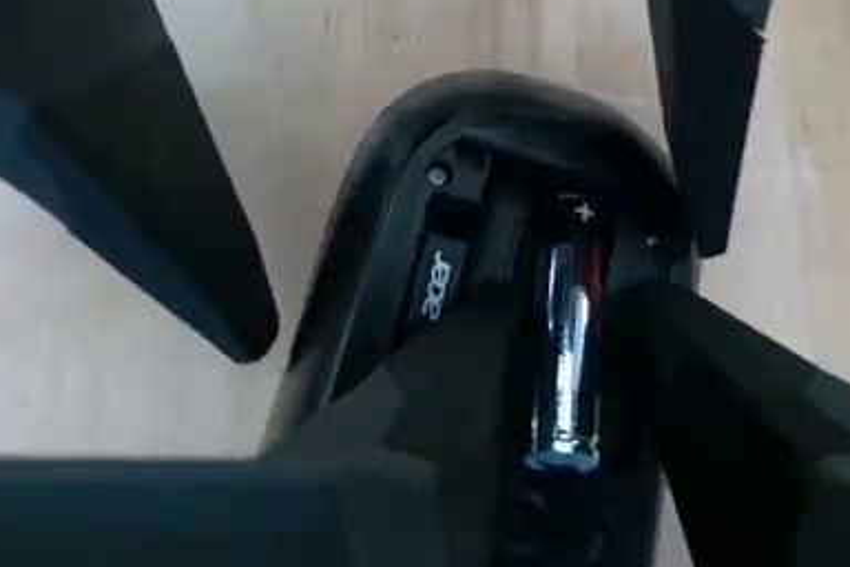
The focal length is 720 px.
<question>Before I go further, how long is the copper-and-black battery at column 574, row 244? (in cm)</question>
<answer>3.5 centimeters</answer>
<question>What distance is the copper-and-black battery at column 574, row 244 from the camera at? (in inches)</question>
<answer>3.7 inches</answer>
